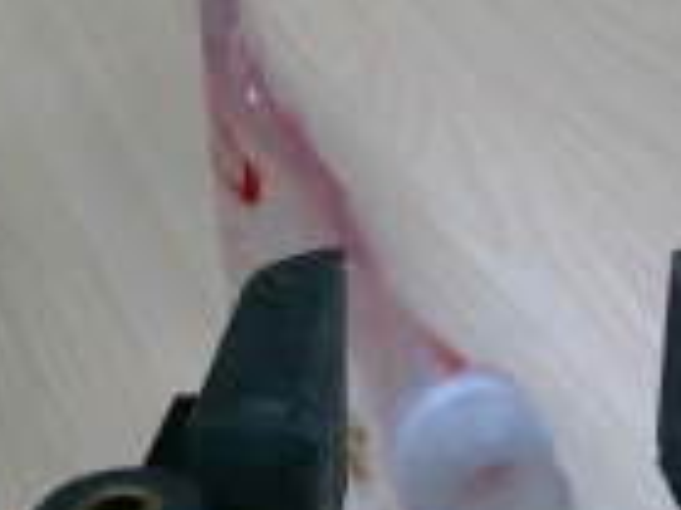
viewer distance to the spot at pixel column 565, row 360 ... 0.360 m
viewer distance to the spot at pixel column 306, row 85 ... 0.453 m
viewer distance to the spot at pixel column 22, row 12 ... 0.492 m
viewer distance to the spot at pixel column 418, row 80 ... 0.451 m
